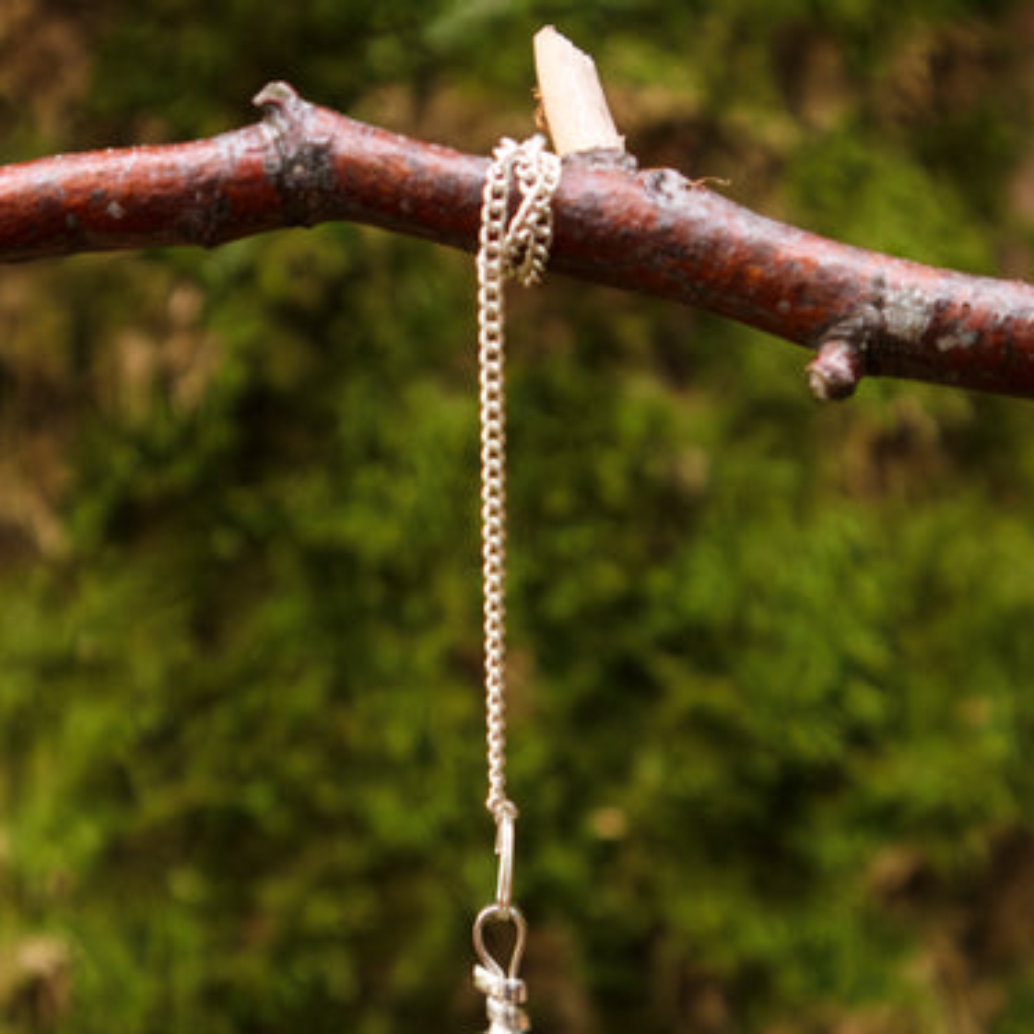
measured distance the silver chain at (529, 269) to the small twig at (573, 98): 0.6 inches
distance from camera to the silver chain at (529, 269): 7.6 inches
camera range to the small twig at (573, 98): 7.8 inches
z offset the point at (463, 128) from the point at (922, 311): 3.3 inches
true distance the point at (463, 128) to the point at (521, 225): 3.4 inches
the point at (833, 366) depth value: 7.3 inches
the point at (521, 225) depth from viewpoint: 7.5 inches
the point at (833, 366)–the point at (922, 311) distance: 0.4 inches
